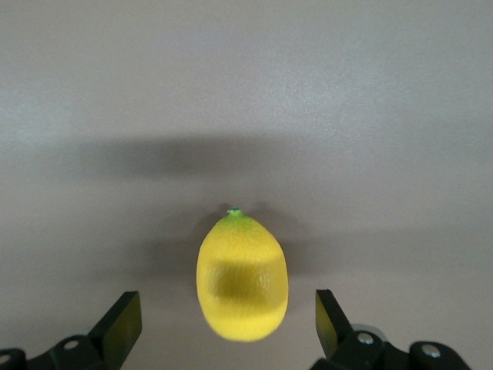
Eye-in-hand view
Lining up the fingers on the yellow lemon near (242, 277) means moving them 0.7 cm to the right and 0.3 cm up.
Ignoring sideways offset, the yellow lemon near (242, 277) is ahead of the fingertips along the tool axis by 1.6 cm.
